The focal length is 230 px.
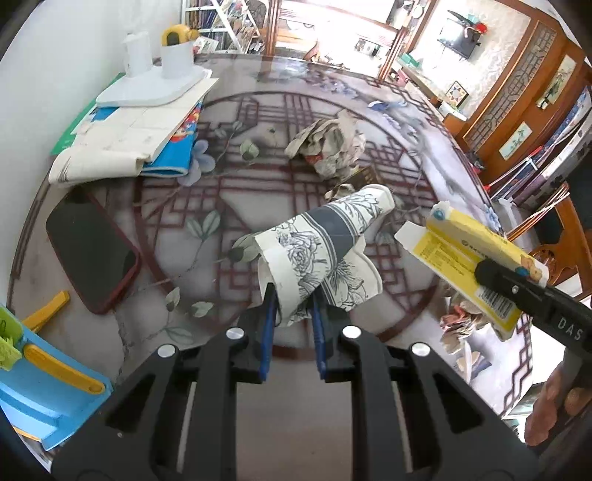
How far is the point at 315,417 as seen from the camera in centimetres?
14.9

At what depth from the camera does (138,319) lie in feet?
0.52

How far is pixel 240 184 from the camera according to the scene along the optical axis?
0.820 ft

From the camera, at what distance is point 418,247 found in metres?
0.16

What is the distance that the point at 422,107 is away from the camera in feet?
1.75

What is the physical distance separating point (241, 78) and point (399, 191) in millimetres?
375

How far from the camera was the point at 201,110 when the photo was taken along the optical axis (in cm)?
30.6

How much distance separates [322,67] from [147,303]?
0.64 meters

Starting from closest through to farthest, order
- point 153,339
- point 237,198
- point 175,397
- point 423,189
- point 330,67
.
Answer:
point 175,397, point 153,339, point 237,198, point 423,189, point 330,67

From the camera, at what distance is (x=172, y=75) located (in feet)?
0.90

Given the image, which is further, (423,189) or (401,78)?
(401,78)

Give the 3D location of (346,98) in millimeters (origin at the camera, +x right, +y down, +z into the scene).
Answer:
(109, -282, 415)

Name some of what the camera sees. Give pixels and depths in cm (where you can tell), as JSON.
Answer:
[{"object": "paper cup", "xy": [326, 244], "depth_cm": 10.6}, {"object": "white tray", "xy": [152, 89], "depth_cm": 26.3}, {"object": "phone", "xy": [93, 255]}, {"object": "tabletop", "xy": [259, 174], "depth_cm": 26.2}]

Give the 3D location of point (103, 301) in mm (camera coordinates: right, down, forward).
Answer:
(-176, 64, 148)

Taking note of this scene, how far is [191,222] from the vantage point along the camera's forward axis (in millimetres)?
215

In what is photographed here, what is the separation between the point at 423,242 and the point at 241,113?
31.2 centimetres

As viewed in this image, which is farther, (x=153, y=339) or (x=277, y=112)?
(x=277, y=112)

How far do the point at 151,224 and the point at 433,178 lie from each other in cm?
43.2
